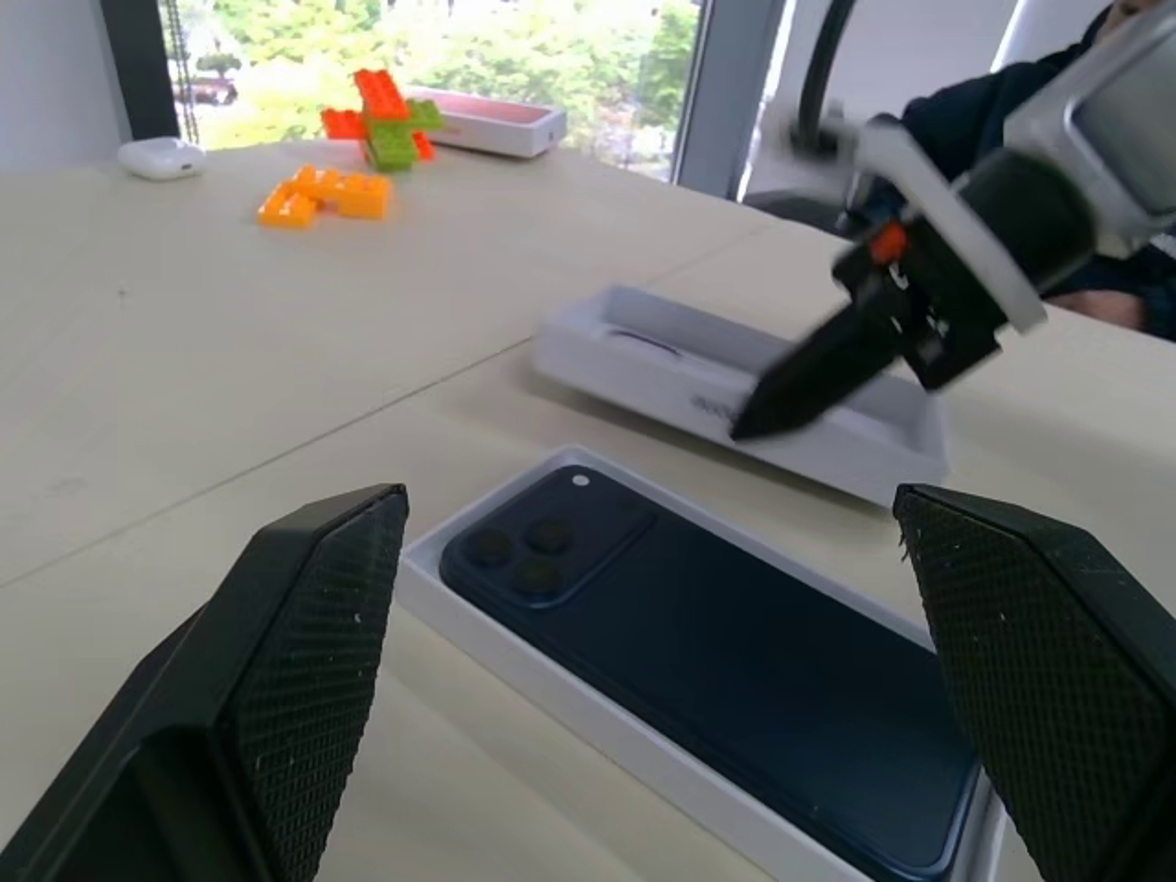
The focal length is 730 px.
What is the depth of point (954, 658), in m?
0.09
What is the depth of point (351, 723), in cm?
8.0
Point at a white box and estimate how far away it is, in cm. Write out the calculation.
Position in the image: (655, 357)
Edge pixels: (549, 317), (946, 461)
Size in pixels = √((946 − 549)² + (461 − 317)²) = 422 px
Physical size ≈ 16.4 cm
Depth = focal length × physical size / size in pixels = 730 × 16.4 / 422 = 28.4 cm
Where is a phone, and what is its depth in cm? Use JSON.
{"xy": [594, 570], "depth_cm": 22.1}
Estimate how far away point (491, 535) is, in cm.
22.3
